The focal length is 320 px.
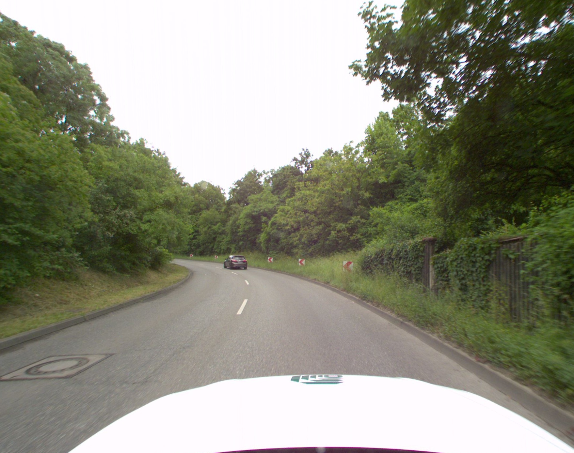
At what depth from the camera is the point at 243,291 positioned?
14.0 meters

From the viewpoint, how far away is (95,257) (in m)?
13.6

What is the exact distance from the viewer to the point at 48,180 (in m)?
7.84

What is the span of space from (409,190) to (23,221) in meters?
21.6

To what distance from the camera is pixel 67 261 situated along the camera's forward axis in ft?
37.7

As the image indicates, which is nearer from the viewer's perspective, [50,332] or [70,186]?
[50,332]

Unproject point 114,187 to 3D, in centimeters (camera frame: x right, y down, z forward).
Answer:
(-734, -161, 1444)

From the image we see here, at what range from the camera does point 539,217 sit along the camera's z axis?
12.8 ft

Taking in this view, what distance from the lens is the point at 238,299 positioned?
11.5 m

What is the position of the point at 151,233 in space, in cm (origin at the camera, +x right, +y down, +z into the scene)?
(-583, 34, 1436)

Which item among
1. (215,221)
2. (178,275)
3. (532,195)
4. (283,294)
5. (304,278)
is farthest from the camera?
(215,221)

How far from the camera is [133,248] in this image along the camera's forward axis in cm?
1744

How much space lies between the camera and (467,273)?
20.9ft

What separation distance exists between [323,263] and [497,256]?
13521mm

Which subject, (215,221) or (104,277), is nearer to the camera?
(104,277)

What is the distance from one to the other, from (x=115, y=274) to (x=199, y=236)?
159 ft

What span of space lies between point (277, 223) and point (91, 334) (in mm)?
34108

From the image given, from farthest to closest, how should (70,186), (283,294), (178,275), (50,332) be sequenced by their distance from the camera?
(178,275) > (283,294) > (70,186) > (50,332)

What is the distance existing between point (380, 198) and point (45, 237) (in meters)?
22.1

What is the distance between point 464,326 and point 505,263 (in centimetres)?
179

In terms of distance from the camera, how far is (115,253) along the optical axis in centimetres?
1472

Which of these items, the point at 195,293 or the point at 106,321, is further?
the point at 195,293

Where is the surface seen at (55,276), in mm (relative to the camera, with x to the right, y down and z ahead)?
(-7544, 1683, 10964)
